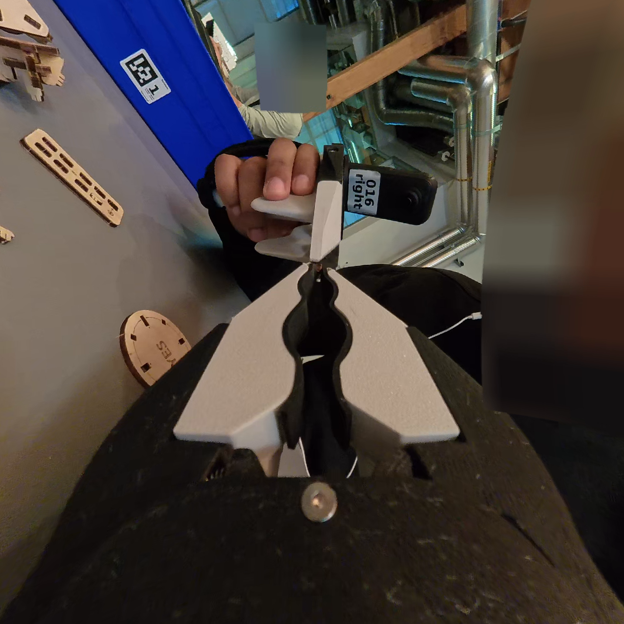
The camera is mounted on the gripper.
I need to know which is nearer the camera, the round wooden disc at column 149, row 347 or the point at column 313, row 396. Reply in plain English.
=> Comparing the round wooden disc at column 149, row 347 with the point at column 313, row 396, the nearer to the camera is the round wooden disc at column 149, row 347.
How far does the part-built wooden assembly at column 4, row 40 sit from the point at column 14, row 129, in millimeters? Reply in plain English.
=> Going straight from the point at column 14, row 129 to the part-built wooden assembly at column 4, row 40 covers 36 millimeters.
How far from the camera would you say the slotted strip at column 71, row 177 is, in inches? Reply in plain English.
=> The slotted strip at column 71, row 177 has a depth from the camera of 6.5 inches.
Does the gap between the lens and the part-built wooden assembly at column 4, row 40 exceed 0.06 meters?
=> yes
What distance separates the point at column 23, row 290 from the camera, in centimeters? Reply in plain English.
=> Measured from the camera, the point at column 23, row 290 is 11.3 centimeters away.
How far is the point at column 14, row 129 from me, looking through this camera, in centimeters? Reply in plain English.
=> In camera coordinates, the point at column 14, row 129 has a depth of 14.7 centimeters.
